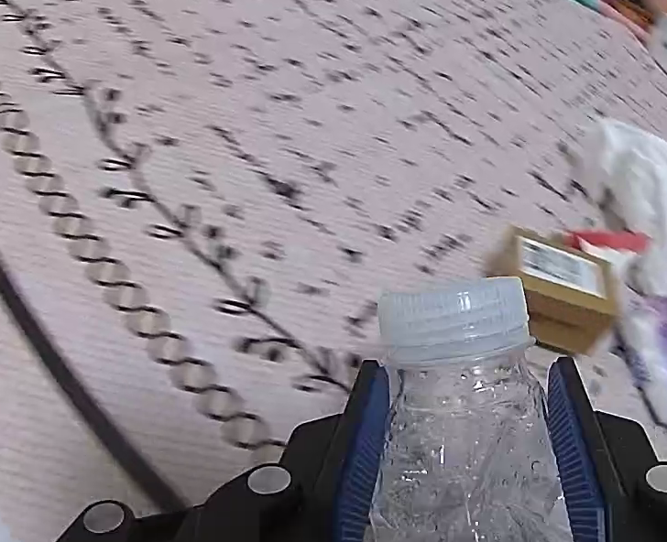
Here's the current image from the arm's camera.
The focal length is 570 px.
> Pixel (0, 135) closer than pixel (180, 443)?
Nope
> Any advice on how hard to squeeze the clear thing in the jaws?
Gently, so it doesn't crush
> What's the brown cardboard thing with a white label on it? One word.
box
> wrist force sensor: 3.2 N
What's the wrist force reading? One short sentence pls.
The wrist force sensor reads 3.2 N.
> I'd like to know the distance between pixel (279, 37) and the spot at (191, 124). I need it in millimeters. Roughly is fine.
90 millimetres
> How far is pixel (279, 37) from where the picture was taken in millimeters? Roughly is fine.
277 millimetres
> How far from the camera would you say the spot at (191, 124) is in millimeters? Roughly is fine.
219 millimetres
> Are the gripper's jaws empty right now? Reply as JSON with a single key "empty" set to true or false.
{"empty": false}
